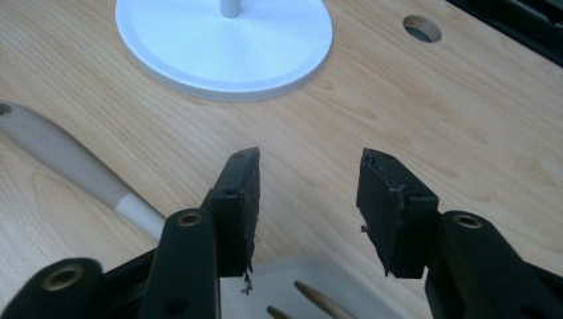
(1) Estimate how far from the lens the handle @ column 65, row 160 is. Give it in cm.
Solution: 19.7 centimeters
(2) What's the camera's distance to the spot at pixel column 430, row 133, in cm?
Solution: 26.9 centimeters
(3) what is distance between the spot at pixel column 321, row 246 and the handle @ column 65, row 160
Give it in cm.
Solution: 18.7 centimeters
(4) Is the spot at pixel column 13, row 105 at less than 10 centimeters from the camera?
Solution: no
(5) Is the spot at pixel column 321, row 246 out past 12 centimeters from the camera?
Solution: yes
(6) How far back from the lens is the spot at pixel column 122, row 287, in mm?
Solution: 62 millimeters
